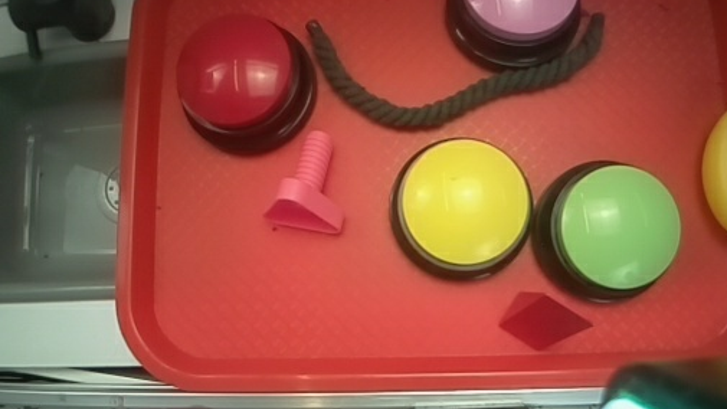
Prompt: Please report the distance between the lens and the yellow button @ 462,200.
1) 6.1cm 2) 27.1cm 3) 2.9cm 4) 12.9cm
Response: 2)

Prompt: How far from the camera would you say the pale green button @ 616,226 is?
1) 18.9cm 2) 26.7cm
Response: 2)

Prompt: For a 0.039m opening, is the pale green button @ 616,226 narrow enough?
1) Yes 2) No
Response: 2)

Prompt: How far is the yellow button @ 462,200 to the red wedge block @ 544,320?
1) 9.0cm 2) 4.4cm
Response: 1)

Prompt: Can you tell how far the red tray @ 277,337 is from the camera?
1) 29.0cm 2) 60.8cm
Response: 1)

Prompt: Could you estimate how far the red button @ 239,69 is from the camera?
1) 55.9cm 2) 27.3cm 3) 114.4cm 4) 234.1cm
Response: 2)

